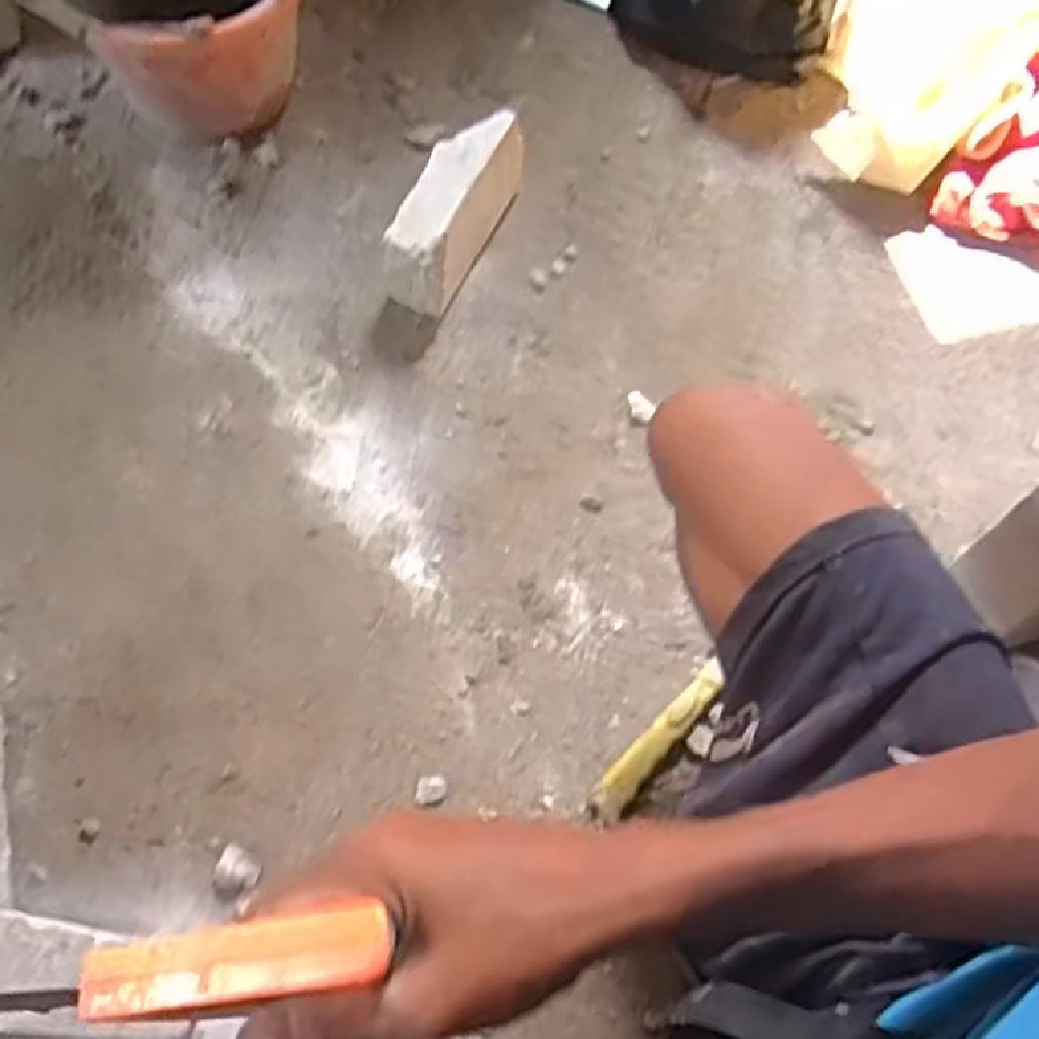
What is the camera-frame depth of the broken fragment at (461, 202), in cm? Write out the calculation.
Edges: (511, 108), (398, 305)
Real size across the view ≈ 20.6 cm
Size in pixels = √((511 − 398)² + (305 − 108)²) = 227 px
Focal length ≈ 1030 px
Depth = focal length × real size ÷ size in pixels = 1030 × 20.6 ÷ 227 = 93.5 cm
